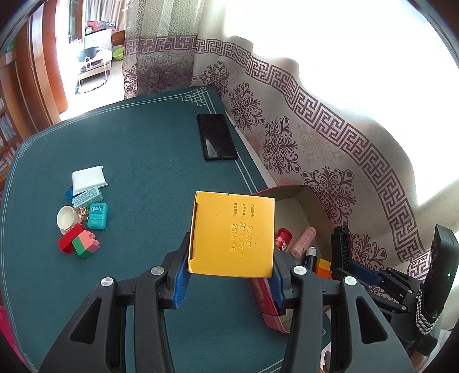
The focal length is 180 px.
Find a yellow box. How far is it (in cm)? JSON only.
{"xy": [231, 241], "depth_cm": 9.0}
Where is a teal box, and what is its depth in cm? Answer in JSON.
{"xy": [97, 213], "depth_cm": 25.5}
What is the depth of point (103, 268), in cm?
22.6
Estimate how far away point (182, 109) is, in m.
0.456
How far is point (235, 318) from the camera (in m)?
0.237
